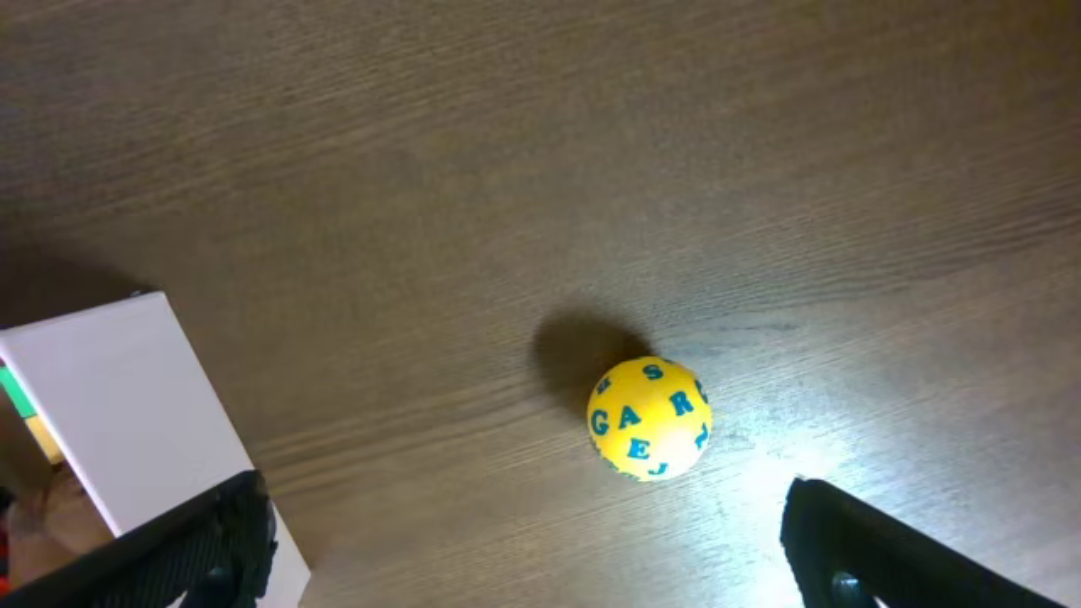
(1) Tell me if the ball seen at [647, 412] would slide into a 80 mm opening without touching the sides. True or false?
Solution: True
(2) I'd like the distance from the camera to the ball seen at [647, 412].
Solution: 26.6 cm or so.
